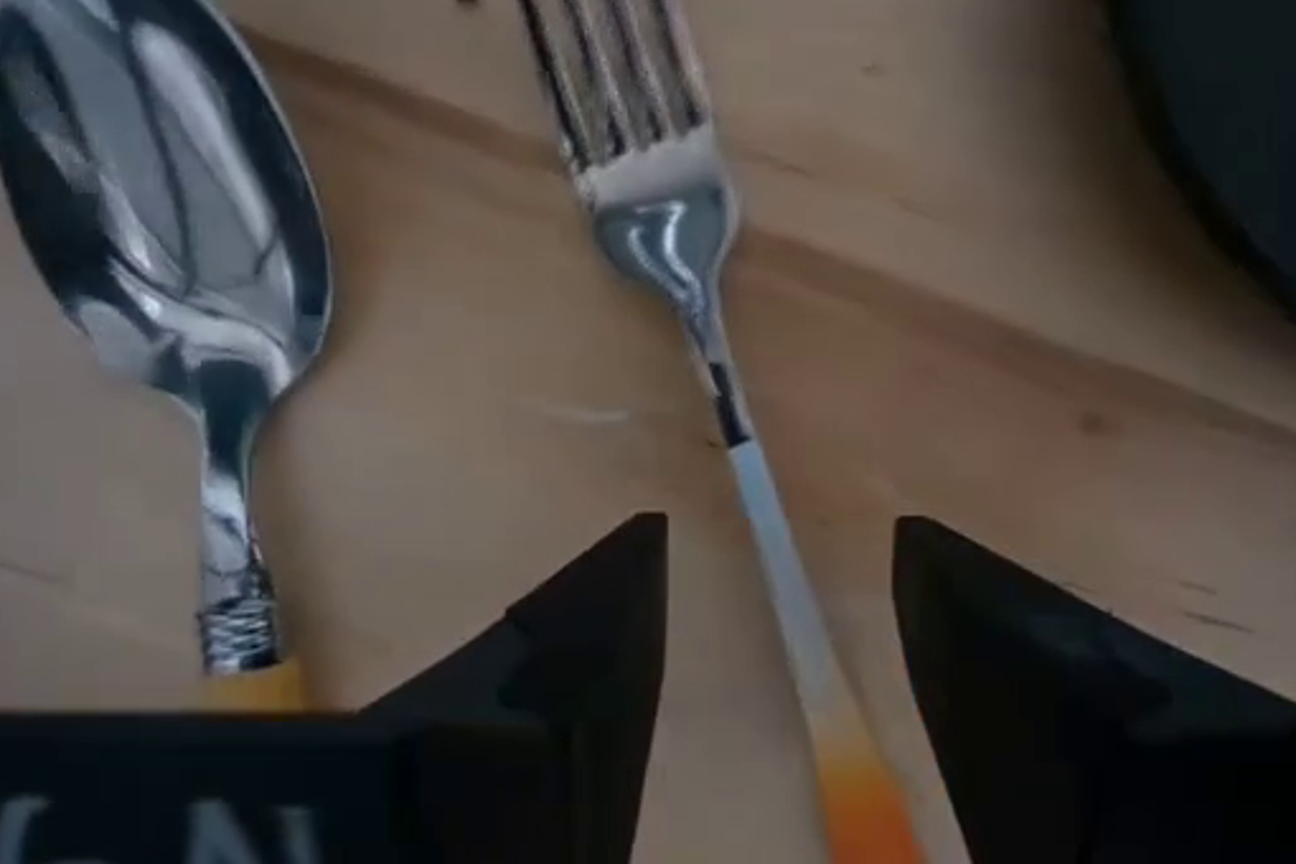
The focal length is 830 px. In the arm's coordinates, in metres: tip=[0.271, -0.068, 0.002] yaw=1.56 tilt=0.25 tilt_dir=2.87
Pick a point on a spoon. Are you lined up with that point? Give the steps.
Spoon: pixel (176, 229)
Where the gripper would land: (777, 532)
Error right in the image ~ -0.081 m
Error up in the image ~ 0.044 m
Image right, in the arm's axes = (cos(yaw), sin(yaw)) = (cos(1.56), sin(1.56)) = (0.011, 1.000)
Image up, in the arm's axes = (-sin(yaw), cos(yaw)) = (-1.000, 0.011)
Move = error right * image right + error up * image up = -0.081 * (0.011, 1.000) + 0.044 * (-1.000, 0.011) = (-0.045, -0.081) m
Goal = tip + move = (0.271, -0.068) + (-0.045, -0.081) = (0.226, -0.149) m
Distance to move = sqrt((-0.045)**2 + (-0.081)**2) = 0.093 m
Lined up (within 0.02 m)? 0.093 >= 0.02, so no
